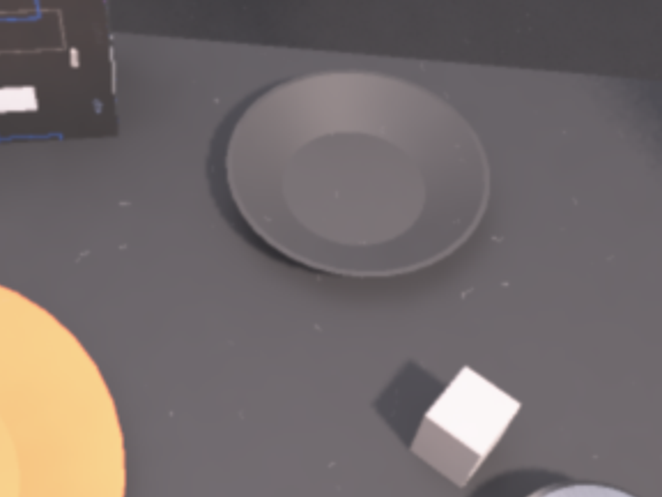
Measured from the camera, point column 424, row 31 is 165 centimeters away.
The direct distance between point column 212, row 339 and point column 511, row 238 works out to 18 centimeters.
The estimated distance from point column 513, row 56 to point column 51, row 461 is 131 centimeters.
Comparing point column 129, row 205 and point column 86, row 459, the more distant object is point column 129, row 205.
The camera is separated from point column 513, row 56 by 163 centimeters.
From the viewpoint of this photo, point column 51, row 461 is 45 centimeters away.
